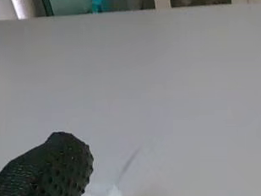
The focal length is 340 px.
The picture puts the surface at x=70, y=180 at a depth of 88 mm.
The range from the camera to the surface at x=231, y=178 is 194 mm.
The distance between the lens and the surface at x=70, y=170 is 87 mm.
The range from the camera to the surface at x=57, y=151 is 82 mm.
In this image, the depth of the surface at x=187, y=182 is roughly 200 mm.
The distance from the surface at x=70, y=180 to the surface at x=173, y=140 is 160 mm.
